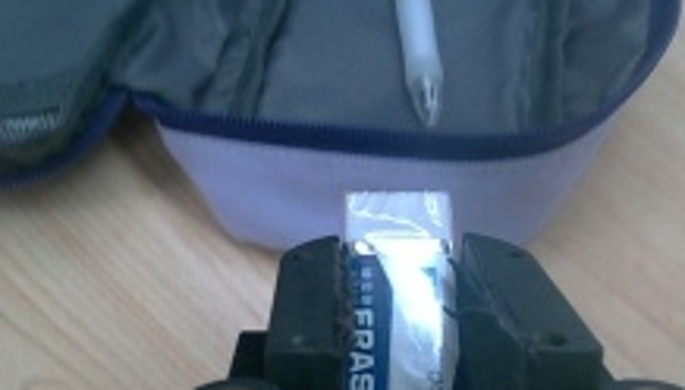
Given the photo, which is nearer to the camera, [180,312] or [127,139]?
[180,312]

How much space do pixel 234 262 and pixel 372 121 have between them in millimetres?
60

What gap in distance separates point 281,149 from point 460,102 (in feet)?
0.22

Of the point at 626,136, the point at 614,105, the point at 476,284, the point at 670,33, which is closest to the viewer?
the point at 476,284

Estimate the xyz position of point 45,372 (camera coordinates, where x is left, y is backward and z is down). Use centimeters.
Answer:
(7.9, -17.7, 4.7)

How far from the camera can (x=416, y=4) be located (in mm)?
231

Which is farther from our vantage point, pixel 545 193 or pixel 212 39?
pixel 212 39

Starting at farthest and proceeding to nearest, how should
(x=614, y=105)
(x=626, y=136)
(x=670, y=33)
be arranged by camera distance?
(x=626, y=136), (x=670, y=33), (x=614, y=105)

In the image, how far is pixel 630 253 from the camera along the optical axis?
19.5 centimetres

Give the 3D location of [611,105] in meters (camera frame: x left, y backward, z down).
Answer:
(-0.066, -0.171, -0.022)

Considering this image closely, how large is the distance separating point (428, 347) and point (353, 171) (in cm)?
8.9

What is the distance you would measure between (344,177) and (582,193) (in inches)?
3.15

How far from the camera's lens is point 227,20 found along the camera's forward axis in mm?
235

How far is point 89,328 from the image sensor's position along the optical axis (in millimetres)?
184

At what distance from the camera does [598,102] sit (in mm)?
201

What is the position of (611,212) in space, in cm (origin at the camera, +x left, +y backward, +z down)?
(-8.0, -20.3, 0.5)

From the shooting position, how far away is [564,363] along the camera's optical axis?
7.0cm

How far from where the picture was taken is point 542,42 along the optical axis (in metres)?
0.22

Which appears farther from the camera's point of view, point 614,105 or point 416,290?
point 614,105

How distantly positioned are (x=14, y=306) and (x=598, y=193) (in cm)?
17.3

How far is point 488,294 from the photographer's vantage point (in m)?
0.08

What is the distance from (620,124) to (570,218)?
1.65 inches

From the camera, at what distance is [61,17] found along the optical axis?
21.3cm
